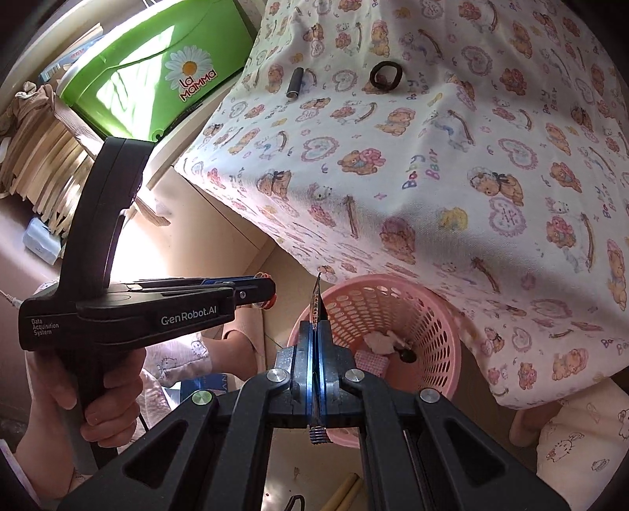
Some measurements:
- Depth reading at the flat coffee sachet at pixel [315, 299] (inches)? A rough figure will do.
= 6
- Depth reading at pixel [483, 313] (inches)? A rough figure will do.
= 9
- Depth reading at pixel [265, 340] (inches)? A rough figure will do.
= 24
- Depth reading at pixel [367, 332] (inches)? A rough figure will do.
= 20
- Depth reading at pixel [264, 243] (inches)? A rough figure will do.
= 26
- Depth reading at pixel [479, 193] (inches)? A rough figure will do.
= 5
